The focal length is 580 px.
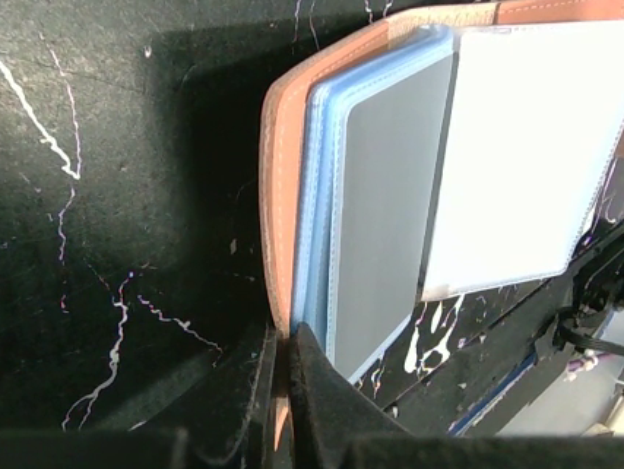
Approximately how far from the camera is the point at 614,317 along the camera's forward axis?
20.47 inches

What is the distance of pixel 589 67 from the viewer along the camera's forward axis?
16.8 centimetres

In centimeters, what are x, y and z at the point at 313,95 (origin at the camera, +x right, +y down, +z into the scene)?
(0.0, -2.7, 11.2)

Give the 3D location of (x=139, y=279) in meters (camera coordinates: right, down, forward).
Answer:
(-0.038, 0.010, 0.125)

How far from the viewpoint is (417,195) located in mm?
164

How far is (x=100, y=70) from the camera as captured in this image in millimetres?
101

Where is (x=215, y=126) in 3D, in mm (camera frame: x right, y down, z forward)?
(-21, -23, 124)

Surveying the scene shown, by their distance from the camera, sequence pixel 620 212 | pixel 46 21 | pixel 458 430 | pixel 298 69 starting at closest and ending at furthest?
pixel 46 21 → pixel 298 69 → pixel 458 430 → pixel 620 212

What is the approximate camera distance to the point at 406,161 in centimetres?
15.0

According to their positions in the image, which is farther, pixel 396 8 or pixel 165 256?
pixel 396 8

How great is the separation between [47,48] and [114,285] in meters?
0.050

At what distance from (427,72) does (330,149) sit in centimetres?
4.2

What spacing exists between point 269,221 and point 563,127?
0.347ft

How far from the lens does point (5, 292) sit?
0.338 ft

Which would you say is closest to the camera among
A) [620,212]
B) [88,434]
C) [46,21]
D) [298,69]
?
[88,434]

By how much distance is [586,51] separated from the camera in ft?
0.544

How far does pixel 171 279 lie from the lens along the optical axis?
0.132 metres

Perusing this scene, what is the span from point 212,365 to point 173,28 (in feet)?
0.287

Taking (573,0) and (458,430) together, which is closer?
(573,0)

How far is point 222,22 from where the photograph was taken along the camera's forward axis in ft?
0.379

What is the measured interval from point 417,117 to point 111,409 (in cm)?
10.4

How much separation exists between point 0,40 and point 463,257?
0.150m

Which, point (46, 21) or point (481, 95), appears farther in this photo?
point (481, 95)
